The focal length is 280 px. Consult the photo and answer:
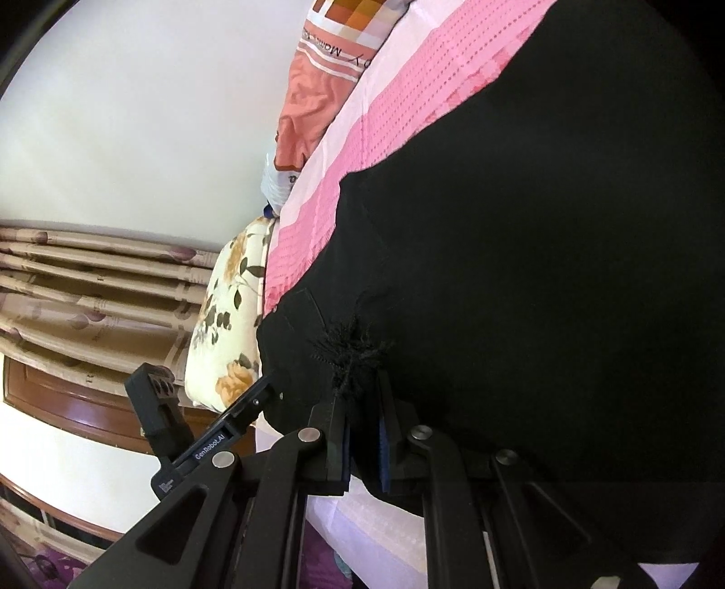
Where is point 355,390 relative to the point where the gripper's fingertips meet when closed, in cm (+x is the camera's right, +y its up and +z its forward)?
(-0.3, 0.6, -2.9)

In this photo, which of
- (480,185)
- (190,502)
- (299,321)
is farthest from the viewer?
(299,321)

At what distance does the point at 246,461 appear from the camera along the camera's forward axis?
0.069 metres

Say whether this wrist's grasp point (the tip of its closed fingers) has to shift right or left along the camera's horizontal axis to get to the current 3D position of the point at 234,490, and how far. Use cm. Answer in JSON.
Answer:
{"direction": "left", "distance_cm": 3.4}

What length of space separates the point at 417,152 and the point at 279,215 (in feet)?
2.243

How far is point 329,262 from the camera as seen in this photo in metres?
0.270

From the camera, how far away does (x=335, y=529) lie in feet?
0.617

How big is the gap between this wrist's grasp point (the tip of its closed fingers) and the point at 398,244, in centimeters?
9.3

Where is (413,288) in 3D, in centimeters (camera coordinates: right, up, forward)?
(3.0, 1.2, 15.6)

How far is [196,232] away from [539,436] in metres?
1.391

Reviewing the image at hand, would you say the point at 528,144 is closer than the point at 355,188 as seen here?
Yes

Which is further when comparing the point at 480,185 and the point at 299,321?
the point at 299,321

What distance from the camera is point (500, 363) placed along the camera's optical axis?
10.4 centimetres

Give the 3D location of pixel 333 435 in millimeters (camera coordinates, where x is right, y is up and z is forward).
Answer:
(-9, -39, 80)

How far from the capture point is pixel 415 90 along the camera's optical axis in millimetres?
211

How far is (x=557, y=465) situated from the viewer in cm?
7.0

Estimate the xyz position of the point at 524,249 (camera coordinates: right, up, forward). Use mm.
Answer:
(68, 25, 100)

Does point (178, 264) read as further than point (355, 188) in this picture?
Yes

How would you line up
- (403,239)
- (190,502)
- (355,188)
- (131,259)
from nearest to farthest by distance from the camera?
(190,502) → (403,239) → (355,188) → (131,259)

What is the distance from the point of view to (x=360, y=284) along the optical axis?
0.686 ft

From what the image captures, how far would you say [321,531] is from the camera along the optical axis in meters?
0.210

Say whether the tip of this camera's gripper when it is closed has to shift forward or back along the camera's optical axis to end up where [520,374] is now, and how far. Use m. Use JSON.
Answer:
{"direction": "back", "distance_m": 0.034}

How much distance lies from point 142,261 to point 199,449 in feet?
4.353

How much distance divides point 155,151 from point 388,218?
3.228 feet

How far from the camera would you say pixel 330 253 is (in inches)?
10.68

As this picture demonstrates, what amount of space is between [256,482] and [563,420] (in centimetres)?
10.2

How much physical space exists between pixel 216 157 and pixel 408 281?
0.912 meters
